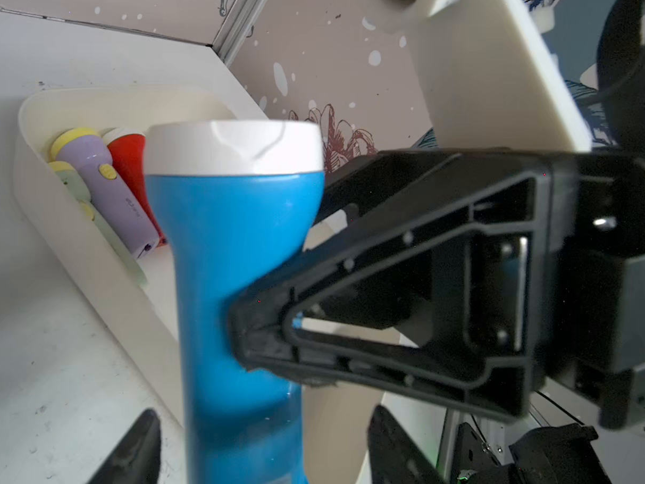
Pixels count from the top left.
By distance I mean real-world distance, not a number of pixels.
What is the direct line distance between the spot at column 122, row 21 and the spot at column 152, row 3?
approx 2.4in

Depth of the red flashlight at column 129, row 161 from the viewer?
Close to 12.6in.

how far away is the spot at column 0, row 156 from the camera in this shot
The depth is 10.6in.

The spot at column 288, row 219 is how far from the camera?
It's about 3.5in away.

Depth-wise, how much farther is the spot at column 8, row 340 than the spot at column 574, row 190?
My estimate is 4.7in.

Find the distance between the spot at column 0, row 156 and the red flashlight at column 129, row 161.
About 4.2in.

